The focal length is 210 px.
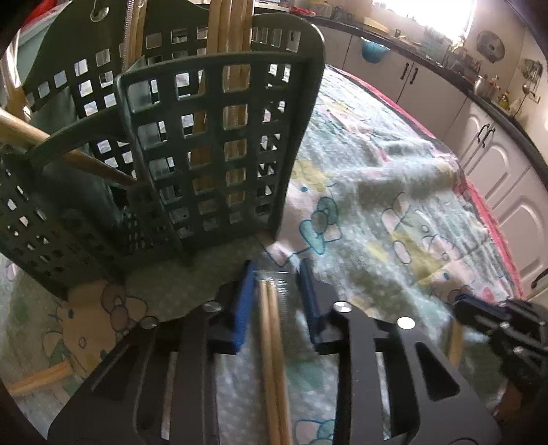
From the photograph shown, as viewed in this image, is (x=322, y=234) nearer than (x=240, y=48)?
No

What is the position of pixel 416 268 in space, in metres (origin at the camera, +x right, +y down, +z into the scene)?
(0.110, 0.039, 0.132)

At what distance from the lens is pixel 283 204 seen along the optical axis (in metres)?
0.112

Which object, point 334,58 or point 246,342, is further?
point 334,58

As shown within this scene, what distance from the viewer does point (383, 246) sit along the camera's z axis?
5.52 inches

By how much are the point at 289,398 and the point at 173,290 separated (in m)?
0.087

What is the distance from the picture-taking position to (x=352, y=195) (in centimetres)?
15.6

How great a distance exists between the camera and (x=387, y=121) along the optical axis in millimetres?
280

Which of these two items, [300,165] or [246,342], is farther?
[300,165]

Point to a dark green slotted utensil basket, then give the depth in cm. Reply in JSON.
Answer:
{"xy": [219, 144], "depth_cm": 6.9}

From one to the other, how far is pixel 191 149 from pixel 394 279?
143 mm

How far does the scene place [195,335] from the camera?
61 mm

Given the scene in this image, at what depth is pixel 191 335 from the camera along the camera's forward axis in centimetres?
6.1

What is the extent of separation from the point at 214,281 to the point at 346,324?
75 mm

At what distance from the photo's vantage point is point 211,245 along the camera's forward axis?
12.1 cm

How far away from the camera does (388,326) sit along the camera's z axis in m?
0.064

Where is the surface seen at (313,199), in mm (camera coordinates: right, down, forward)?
(28, -13, 147)

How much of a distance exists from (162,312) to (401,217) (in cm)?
19.1
